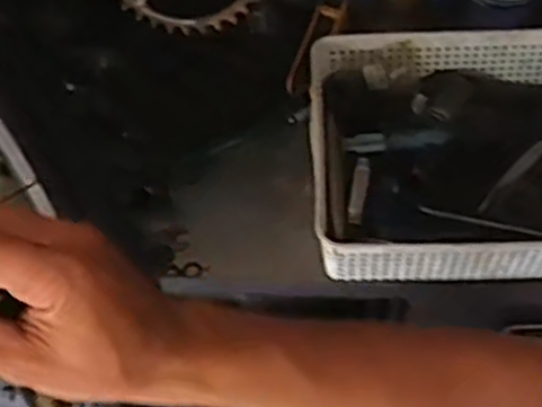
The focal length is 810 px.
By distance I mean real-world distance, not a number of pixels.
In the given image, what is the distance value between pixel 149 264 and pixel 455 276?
0.276 meters

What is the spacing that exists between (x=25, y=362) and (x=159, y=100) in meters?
0.473

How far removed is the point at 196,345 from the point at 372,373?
9.7 centimetres

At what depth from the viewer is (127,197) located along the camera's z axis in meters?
0.773

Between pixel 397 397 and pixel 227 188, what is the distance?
1.318 ft

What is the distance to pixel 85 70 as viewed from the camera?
2.647 feet

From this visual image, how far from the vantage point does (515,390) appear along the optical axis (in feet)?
1.472

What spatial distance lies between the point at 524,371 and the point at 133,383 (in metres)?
0.214

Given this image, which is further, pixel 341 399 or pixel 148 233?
pixel 148 233

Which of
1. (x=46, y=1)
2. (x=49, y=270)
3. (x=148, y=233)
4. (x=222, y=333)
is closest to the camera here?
(x=49, y=270)

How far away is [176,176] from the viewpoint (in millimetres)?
818

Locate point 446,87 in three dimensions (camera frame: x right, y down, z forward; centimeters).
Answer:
(18.1, -12.0, 81.3)

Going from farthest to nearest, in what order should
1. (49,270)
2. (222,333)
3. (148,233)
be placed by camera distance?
(148,233) > (222,333) > (49,270)

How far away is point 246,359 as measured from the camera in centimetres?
43.5

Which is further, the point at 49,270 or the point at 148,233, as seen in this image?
the point at 148,233

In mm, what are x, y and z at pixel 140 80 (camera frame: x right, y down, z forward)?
(-131, -125, 834)

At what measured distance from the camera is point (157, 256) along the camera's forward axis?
76.3cm

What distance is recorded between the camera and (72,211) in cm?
67.4

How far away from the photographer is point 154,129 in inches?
32.62

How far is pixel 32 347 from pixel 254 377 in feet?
0.367

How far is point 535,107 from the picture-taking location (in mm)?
806

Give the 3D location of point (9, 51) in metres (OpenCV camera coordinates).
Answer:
(-0.197, -0.117, 0.636)
